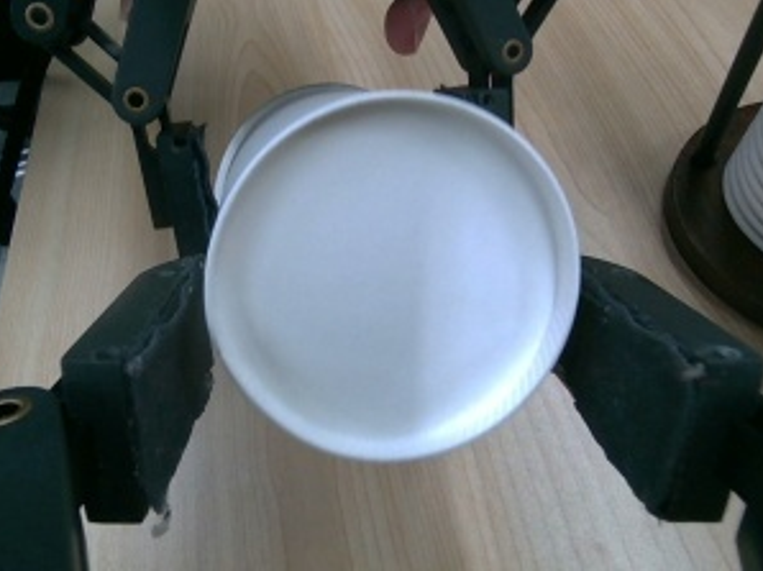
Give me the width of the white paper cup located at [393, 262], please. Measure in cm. 5.4 centimeters.
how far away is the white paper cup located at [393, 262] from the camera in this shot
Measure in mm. 82 millimeters.
